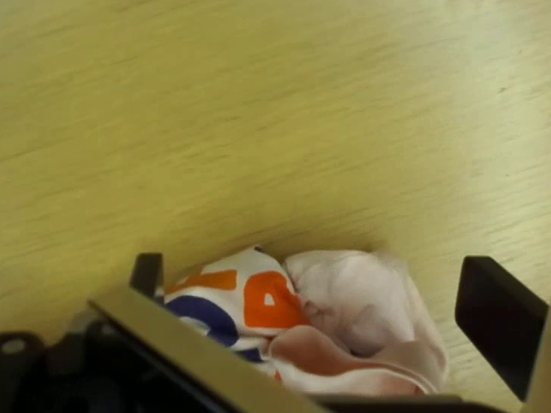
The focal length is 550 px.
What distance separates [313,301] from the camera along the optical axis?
230 mm

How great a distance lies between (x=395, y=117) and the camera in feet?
0.821

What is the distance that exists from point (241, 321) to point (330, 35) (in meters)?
0.126

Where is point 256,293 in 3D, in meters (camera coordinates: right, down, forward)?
(-0.008, 0.034, 0.219)

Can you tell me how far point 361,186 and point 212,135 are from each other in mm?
71

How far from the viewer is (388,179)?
255 millimetres

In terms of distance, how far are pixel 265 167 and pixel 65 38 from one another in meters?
0.105

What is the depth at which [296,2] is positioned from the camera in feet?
0.776

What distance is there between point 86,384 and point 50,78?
17.4cm

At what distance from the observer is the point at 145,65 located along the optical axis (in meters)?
0.235

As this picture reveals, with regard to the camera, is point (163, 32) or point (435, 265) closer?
point (163, 32)

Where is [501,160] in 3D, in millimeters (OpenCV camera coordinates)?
(99, -20, 259)

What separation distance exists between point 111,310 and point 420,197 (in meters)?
0.183

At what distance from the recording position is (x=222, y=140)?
245mm

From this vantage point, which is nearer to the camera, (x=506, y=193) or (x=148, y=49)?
(x=148, y=49)

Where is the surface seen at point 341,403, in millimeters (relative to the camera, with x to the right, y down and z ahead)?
(10, 30, 87)

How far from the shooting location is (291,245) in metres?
0.256

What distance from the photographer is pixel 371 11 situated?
0.240 m

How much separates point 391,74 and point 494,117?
0.161ft

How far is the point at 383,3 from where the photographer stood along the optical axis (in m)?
0.240
